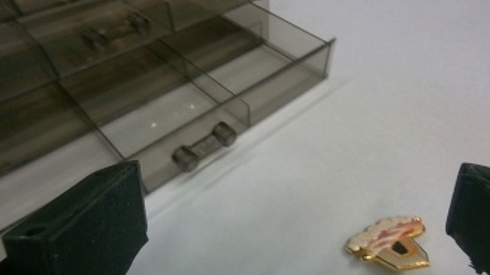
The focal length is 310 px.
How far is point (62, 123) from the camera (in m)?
0.180
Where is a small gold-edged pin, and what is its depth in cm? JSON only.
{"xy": [383, 244], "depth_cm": 13.8}
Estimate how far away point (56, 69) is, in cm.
16.0
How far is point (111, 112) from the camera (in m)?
0.194
